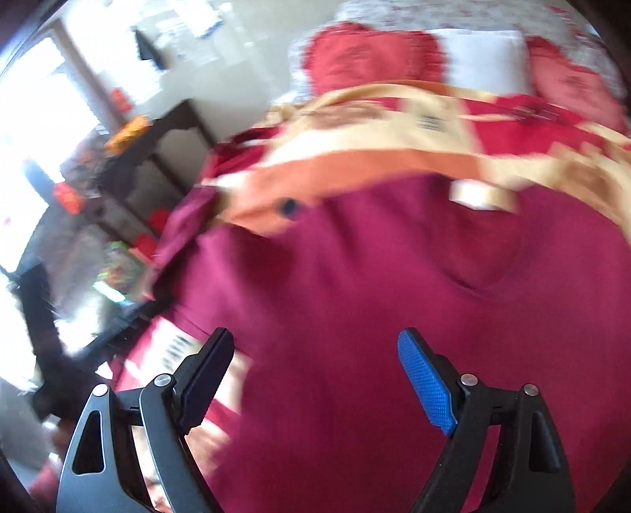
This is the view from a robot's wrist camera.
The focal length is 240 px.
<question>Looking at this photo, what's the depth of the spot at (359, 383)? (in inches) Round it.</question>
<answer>6in.</answer>
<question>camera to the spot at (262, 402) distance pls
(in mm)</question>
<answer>181mm.</answer>
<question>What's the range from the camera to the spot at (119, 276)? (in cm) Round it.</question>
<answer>147cm.</answer>
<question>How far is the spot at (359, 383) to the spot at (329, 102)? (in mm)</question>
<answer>427mm.</answer>
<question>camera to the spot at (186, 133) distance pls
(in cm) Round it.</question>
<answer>144cm.</answer>
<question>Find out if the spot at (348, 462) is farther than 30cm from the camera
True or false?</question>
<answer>False.</answer>
